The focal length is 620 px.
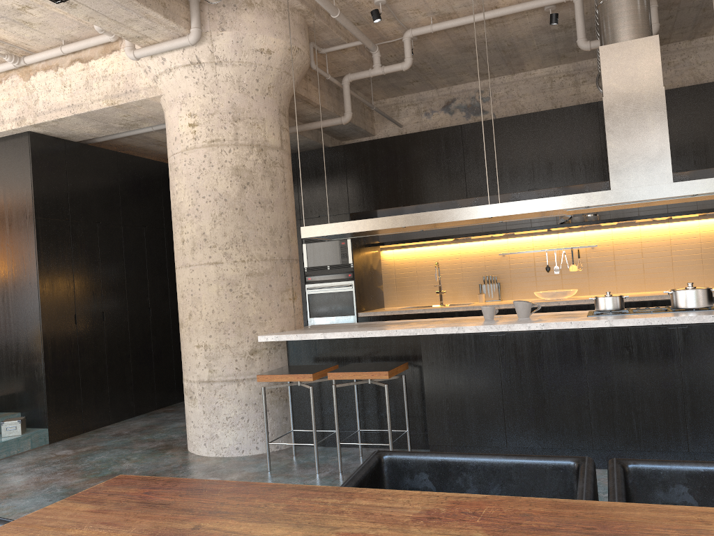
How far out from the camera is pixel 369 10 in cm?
567

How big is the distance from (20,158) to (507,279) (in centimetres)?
563

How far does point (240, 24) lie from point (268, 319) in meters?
2.35

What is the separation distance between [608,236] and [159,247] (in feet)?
17.8

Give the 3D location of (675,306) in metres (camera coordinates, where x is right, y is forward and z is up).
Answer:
(2.13, 4.12, -0.25)

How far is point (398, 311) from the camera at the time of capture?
7360 mm

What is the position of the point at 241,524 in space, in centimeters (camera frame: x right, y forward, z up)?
(-27, 144, -60)

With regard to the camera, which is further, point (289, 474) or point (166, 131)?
point (166, 131)

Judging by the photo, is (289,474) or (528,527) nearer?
(528,527)

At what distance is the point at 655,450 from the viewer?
382 cm

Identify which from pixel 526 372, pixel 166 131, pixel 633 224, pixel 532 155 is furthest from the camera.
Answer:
pixel 633 224

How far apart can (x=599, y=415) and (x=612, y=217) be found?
4066 millimetres

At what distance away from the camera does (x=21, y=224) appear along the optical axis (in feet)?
19.7

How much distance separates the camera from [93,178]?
6.68m

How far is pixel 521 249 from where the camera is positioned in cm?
778

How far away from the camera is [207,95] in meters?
5.02

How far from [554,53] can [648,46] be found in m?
3.28

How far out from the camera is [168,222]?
7.78m

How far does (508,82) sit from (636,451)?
530cm

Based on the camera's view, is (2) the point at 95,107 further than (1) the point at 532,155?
No

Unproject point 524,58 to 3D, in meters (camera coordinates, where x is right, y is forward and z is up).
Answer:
(1.97, 7.27, 2.46)

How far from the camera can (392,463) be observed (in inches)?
79.4

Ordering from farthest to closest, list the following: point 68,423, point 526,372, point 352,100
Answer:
point 352,100, point 68,423, point 526,372
